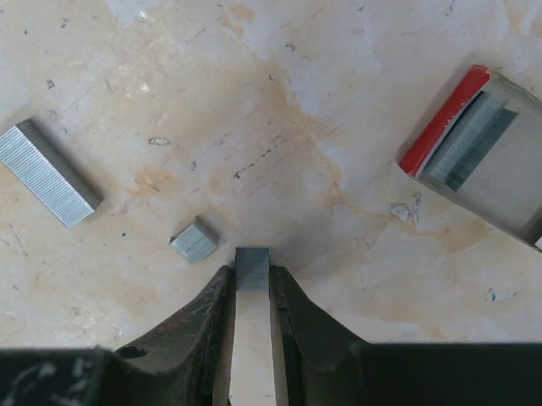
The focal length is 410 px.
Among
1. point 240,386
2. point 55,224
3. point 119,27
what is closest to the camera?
point 119,27

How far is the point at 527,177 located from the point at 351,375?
0.445 ft

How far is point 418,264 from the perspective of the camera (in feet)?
0.507

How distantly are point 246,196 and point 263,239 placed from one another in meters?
0.018

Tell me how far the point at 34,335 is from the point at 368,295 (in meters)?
0.134

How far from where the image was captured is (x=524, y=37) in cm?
12.3

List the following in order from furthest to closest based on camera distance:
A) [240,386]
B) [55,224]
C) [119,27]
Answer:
[240,386] → [55,224] → [119,27]

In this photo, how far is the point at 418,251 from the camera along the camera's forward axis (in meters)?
0.152

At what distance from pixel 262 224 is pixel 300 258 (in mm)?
20

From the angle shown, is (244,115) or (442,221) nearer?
(244,115)

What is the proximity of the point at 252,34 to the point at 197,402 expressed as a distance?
0.330 ft

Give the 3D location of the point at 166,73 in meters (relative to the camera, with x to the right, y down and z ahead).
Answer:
(-0.031, -0.038, 0.121)

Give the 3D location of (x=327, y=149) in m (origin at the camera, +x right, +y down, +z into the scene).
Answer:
(0.018, -0.017, 0.134)

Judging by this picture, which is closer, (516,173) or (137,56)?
(137,56)

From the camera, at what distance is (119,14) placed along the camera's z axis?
11.4cm

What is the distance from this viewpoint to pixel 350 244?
14.9 cm

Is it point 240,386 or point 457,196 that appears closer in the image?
point 457,196

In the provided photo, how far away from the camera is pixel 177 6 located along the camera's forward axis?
0.373ft

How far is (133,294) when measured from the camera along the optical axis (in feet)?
0.498

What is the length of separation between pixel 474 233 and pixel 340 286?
0.053m

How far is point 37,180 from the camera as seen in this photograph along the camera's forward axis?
0.406ft

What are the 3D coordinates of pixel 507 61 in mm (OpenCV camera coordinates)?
(73, -43, 126)

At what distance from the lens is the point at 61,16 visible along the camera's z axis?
11.3 cm
